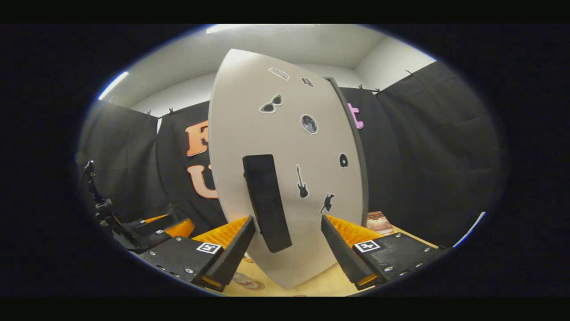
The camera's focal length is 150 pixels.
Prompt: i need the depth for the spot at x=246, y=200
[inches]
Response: 5.7

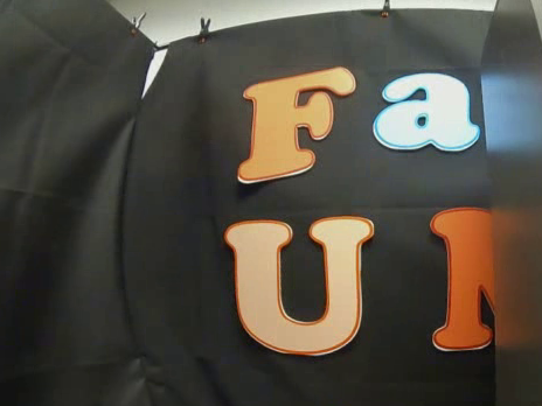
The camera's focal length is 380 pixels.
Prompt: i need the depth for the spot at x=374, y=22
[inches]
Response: 35.0

